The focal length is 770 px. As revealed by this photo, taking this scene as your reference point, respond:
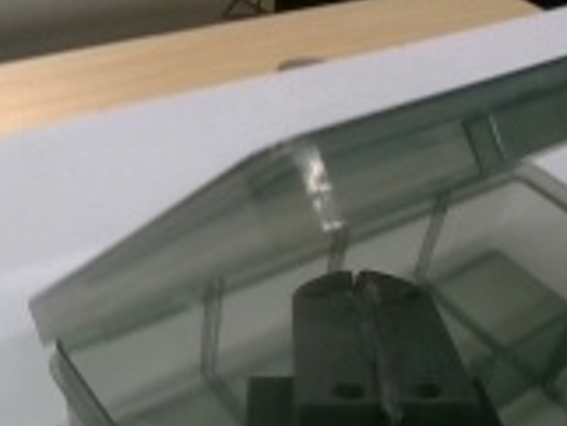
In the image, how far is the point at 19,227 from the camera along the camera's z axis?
293 millimetres

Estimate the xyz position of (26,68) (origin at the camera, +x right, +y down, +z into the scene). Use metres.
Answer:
(-0.146, -0.081, 0.441)

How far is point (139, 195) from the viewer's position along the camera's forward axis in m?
0.320

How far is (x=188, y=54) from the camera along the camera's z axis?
482mm

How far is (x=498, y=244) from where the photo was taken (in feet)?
1.053

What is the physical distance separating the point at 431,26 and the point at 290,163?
20.01 inches

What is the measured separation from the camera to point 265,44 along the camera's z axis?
1.672ft

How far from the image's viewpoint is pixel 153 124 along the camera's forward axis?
1.199 ft

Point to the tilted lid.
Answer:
(452, 146)

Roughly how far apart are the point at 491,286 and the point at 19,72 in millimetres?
289

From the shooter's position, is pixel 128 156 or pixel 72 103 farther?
pixel 72 103

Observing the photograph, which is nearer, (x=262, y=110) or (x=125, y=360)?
(x=125, y=360)

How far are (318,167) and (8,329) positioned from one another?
0.193m

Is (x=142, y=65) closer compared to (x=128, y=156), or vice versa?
(x=128, y=156)

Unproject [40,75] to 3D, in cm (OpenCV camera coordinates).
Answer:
(-13.6, -7.6, 43.7)

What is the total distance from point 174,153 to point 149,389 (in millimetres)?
142

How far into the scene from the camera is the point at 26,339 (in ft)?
0.814

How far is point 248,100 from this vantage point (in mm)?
397
